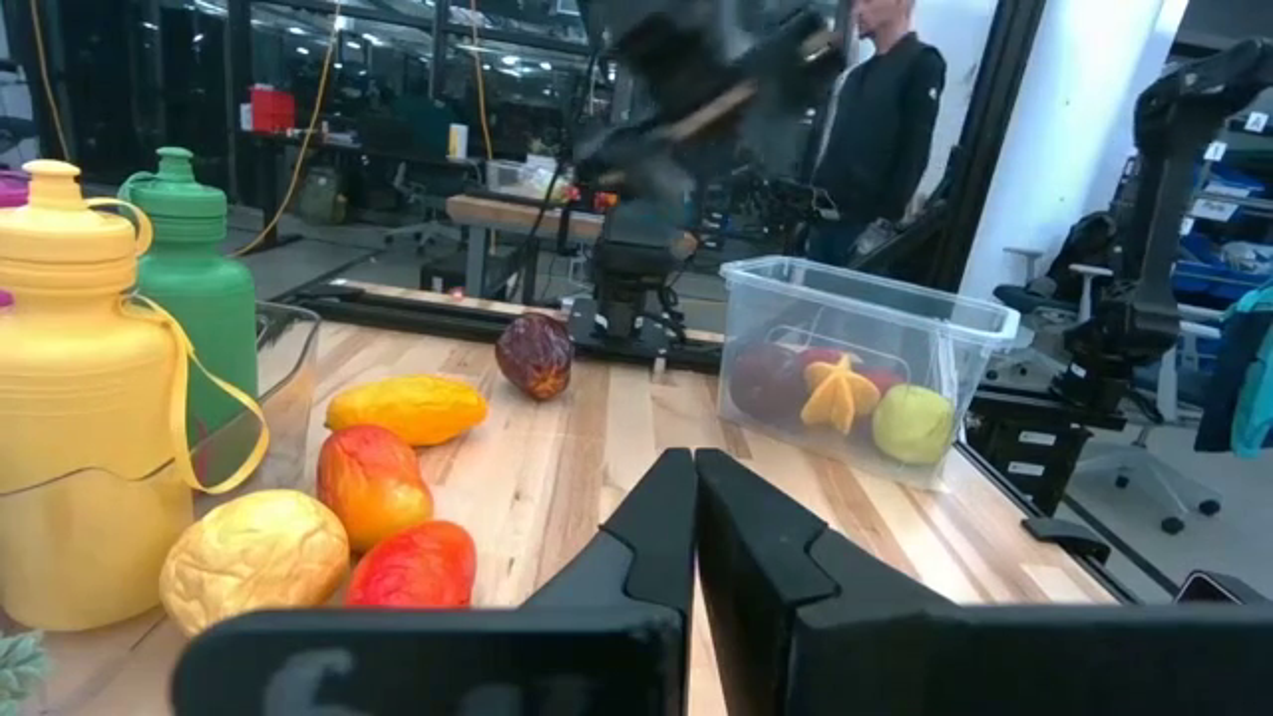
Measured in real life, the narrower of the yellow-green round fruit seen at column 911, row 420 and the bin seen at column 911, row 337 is the yellow-green round fruit.
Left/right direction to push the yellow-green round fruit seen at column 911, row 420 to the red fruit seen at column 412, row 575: left.
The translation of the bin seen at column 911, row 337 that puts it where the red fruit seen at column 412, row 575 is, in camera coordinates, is 32 cm to the left, 12 cm down and 24 cm back.
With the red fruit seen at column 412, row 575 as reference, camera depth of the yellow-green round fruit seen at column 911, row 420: farther.
